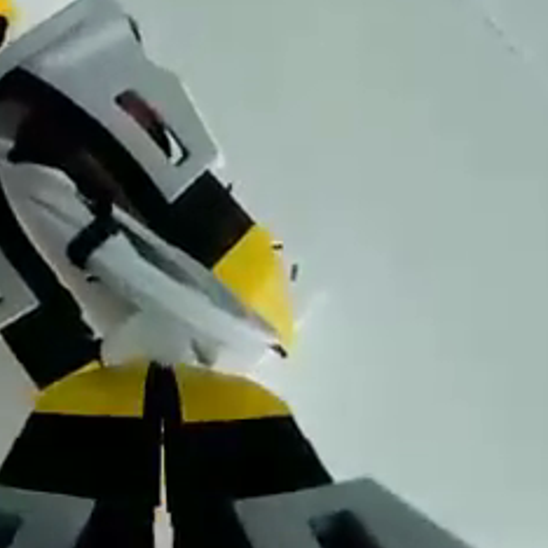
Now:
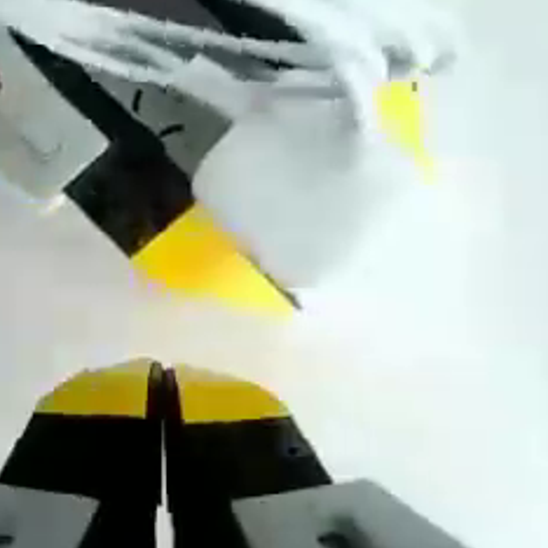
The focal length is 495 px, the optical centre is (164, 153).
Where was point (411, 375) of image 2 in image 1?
hidden
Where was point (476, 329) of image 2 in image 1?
[366, 428]
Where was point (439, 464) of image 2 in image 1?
hidden
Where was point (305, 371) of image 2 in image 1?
hidden
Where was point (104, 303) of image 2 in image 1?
hidden
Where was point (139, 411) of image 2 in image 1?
on the gripper
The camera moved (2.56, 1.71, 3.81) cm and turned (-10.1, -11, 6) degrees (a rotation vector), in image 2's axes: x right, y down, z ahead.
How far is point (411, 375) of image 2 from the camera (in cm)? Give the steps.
In image 1: hidden, so can't triangulate
Depth ~ 15.3 cm
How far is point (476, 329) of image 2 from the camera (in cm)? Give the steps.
In image 1: (366, 428)
Lens distortion: too large to triangulate
Depth ~ 15.6 cm
